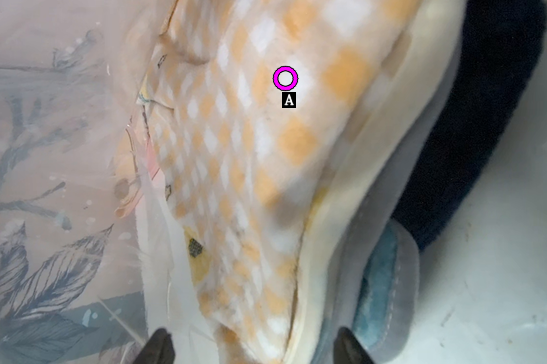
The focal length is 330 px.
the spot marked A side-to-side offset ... right 0.012 metres
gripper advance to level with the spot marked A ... 0.046 metres
